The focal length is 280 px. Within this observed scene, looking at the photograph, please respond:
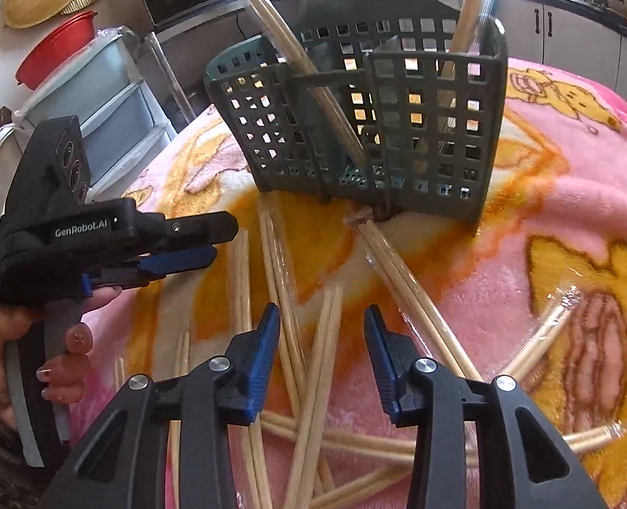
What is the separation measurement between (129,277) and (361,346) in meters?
0.165

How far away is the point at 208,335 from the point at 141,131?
28.84 inches

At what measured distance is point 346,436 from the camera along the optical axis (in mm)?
110

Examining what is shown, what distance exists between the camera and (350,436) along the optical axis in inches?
4.29

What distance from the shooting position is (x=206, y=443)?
0.049 meters

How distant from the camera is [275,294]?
0.165m

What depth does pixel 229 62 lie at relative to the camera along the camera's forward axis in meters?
0.157

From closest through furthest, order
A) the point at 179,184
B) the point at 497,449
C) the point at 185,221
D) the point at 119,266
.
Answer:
the point at 497,449, the point at 185,221, the point at 119,266, the point at 179,184

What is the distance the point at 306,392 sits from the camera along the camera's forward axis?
0.127m

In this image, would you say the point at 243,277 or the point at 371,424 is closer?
the point at 371,424

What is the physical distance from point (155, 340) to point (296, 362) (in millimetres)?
115

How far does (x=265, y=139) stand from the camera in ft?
0.612

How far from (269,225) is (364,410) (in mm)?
140

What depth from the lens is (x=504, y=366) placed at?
0.341 ft

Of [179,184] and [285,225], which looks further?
[179,184]

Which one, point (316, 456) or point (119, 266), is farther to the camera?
point (119, 266)

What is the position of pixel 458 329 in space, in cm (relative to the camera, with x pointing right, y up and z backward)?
(7.3, -3.9, -12.4)

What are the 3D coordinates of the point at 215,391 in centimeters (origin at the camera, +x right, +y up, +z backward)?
(-2.8, -3.9, -6.8)

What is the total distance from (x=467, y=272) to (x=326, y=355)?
0.090 meters

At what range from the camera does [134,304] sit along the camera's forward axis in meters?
0.203

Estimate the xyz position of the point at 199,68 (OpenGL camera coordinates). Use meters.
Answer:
(-0.482, 0.767, -0.885)

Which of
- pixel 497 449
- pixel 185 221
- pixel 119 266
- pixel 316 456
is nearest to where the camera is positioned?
pixel 497 449

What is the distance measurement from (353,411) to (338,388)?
14 mm
